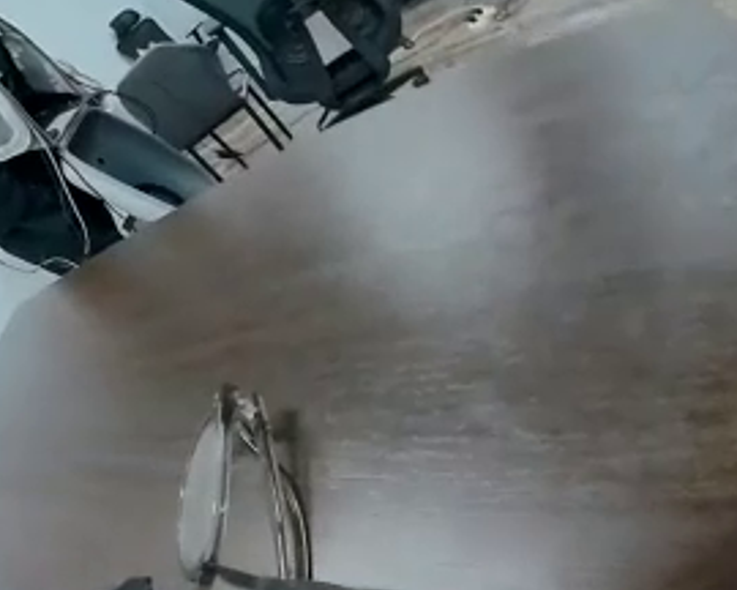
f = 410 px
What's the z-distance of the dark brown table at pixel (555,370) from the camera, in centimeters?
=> 13.1 centimeters
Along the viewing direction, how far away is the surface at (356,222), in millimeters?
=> 217 millimeters
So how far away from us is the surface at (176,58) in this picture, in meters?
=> 1.381 meters
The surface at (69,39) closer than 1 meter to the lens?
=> nope
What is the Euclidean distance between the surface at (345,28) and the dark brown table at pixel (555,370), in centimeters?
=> 136.4 centimeters
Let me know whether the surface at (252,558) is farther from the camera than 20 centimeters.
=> nope
